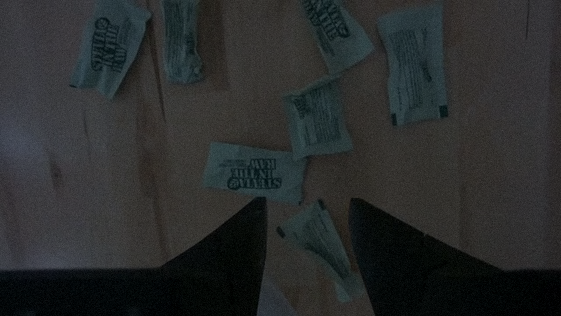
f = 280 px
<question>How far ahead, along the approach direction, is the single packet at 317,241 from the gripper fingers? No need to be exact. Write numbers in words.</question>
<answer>Five centimetres</answer>
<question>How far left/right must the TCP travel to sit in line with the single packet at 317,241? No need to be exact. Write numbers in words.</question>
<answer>One centimetre right</answer>
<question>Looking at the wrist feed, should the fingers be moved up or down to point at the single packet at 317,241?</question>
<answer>Down</answer>
